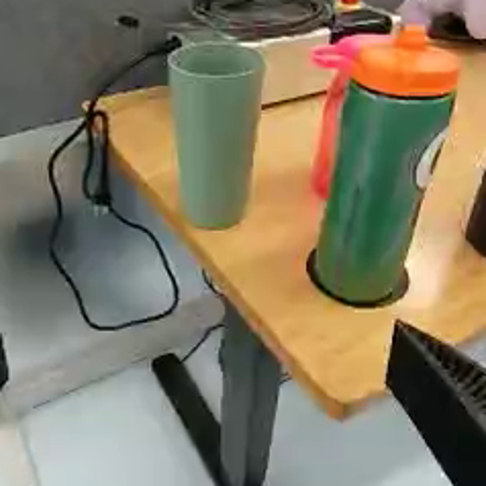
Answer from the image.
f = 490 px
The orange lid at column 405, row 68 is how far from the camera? The range from the camera to the orange lid at column 405, row 68 is 30 centimeters.
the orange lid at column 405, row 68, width The real-world width of the orange lid at column 405, row 68 is close to 6 centimeters.
